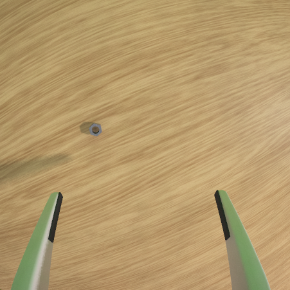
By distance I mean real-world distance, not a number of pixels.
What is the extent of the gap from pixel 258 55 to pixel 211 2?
73mm

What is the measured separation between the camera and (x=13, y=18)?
117mm

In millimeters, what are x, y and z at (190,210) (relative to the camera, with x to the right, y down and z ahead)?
(51, 73, 211)

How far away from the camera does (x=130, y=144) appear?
17.2cm

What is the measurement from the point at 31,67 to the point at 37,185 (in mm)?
106

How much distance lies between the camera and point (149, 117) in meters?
0.168

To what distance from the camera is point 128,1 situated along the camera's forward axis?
0.133 m

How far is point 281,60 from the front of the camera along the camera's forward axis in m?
0.176

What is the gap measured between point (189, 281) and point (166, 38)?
33.4 centimetres

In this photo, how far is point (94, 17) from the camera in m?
0.133

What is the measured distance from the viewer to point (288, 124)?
0.671 ft

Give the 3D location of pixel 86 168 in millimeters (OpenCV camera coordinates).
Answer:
(-52, 21, 171)

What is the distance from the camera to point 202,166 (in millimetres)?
195

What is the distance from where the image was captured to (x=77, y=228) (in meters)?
0.190

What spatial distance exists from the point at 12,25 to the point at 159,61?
5.12 inches

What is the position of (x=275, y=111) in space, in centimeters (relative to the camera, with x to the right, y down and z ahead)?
(15.1, -3.9, 19.4)
